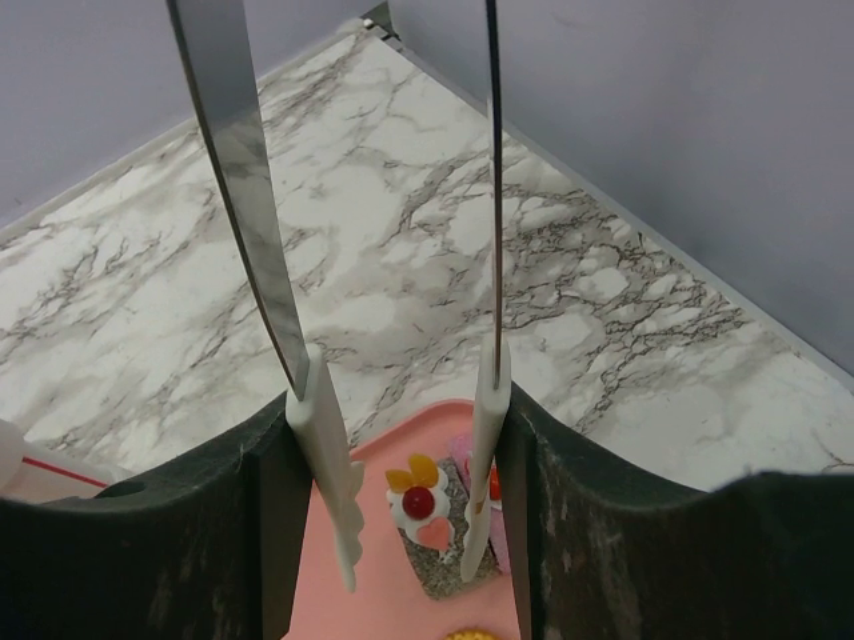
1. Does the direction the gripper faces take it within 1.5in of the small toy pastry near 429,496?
no
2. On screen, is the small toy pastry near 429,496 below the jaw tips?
Yes.
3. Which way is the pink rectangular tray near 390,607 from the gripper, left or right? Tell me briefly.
Left.
